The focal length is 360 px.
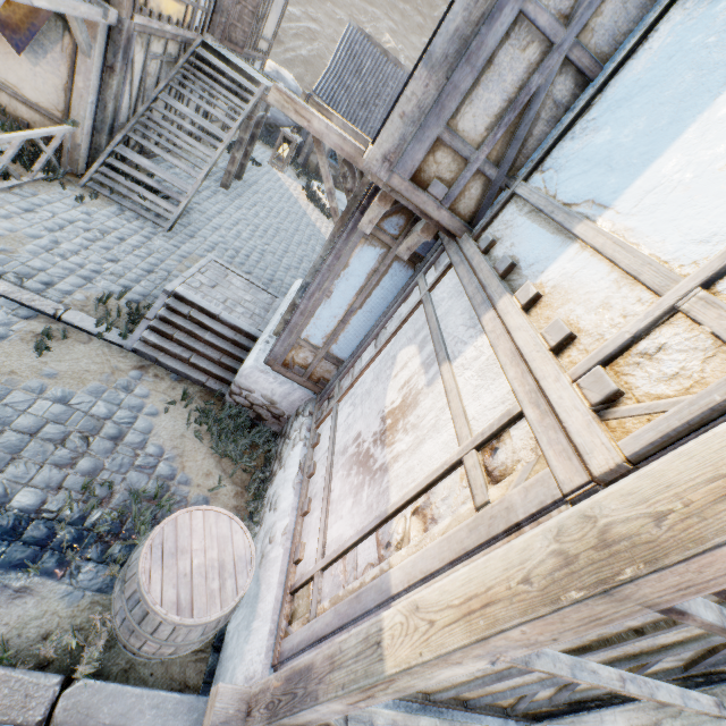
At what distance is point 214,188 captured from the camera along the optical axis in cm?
1088

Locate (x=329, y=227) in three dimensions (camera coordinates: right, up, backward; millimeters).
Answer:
(-1321, 5351, -14328)

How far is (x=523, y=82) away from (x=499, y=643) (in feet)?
11.8

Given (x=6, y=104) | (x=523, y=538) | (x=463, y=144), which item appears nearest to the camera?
(x=523, y=538)

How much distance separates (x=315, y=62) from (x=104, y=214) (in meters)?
52.0

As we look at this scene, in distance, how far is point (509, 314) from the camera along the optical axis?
2270mm

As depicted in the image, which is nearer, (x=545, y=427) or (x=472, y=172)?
(x=545, y=427)

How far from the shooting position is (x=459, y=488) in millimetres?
2039

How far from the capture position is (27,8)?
6.16 metres

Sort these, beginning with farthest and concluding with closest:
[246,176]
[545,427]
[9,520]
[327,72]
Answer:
1. [327,72]
2. [246,176]
3. [9,520]
4. [545,427]

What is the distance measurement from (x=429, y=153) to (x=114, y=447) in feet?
15.3

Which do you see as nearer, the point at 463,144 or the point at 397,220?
the point at 463,144

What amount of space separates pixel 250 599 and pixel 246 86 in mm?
11270

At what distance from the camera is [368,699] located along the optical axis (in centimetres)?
187

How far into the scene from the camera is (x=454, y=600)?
149 cm

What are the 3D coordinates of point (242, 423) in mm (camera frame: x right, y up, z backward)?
(-1810, -909, -5438)

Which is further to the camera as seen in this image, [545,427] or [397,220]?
[397,220]

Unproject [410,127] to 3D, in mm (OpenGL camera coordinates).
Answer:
(397, 1986, -3062)

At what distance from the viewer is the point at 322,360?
5.16m

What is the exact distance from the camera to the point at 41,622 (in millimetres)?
3059

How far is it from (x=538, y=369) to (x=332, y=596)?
218 centimetres

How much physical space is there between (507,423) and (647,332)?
0.73m

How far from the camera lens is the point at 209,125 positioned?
8812mm
